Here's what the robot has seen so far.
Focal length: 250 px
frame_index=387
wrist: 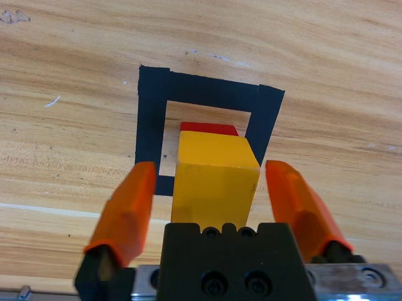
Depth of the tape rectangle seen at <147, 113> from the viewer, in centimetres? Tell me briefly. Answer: Around 17.8cm.
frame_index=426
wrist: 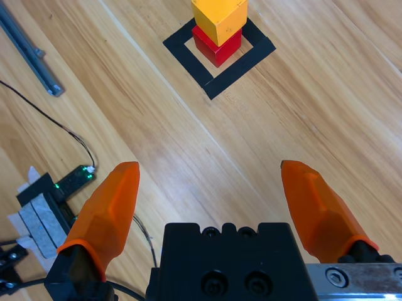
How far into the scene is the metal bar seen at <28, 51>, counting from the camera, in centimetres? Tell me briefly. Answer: Close to 32.4cm.
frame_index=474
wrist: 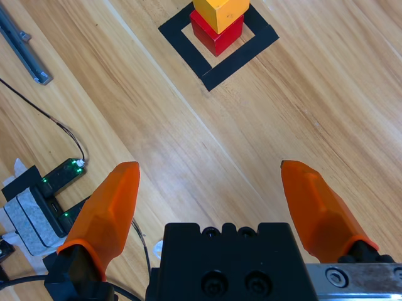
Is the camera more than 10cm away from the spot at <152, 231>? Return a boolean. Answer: true
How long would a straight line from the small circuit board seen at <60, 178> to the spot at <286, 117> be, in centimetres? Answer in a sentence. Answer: I get 27.3cm.
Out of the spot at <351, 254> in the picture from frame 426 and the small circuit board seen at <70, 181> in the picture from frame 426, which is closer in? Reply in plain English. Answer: Going with the spot at <351, 254> in the picture from frame 426.
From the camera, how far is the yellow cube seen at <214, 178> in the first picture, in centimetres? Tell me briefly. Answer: Estimated at 11.2cm.
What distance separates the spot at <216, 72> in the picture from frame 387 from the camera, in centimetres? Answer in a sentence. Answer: The spot at <216, 72> in the picture from frame 387 sits about 16.8cm away.
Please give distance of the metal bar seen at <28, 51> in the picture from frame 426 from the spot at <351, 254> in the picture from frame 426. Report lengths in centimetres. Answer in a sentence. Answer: That's roughly 40.9cm.
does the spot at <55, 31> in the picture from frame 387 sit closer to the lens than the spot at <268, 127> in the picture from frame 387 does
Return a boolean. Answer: true
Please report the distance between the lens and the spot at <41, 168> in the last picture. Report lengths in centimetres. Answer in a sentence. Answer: The spot at <41, 168> in the last picture sits about 30.6cm away.
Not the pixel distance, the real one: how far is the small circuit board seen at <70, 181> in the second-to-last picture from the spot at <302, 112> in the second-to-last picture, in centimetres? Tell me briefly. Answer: Just about 29.8cm.
